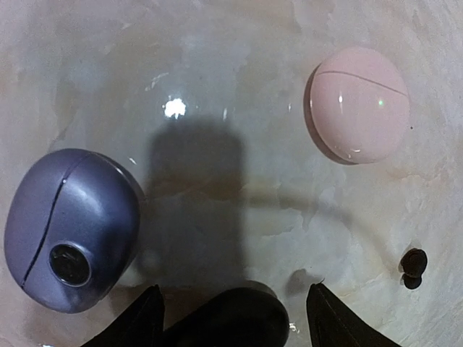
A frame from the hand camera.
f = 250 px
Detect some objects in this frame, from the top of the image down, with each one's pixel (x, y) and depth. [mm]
- purple oval plastic case: [71, 233]; 61 mm
- small black knob: [68, 263]; 61 mm

